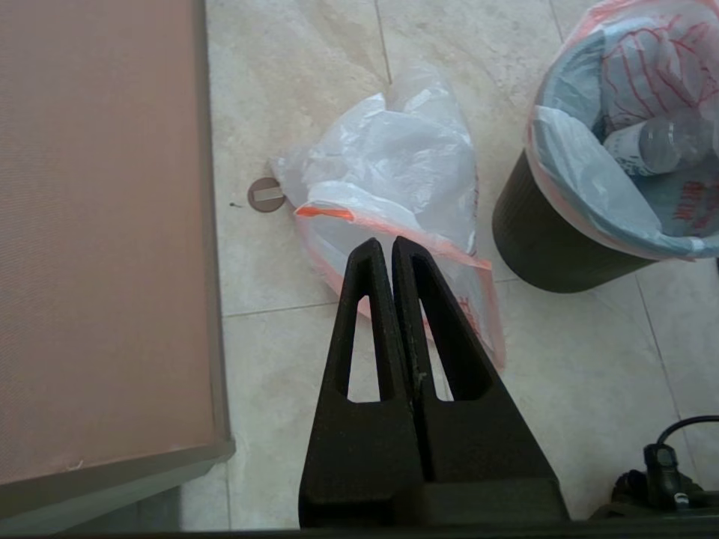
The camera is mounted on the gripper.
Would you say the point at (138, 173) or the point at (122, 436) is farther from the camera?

The point at (138, 173).

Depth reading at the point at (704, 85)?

Around 48.5 cm.

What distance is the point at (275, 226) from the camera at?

Around 71.3 cm.

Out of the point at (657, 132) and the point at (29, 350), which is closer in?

The point at (29, 350).

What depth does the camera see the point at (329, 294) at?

Around 69.3 cm.

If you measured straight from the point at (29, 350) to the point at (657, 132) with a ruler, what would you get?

Around 59.5 cm.

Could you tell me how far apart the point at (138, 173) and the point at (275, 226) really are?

Around 25.6 cm.

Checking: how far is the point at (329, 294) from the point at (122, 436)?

Around 35.0 cm.

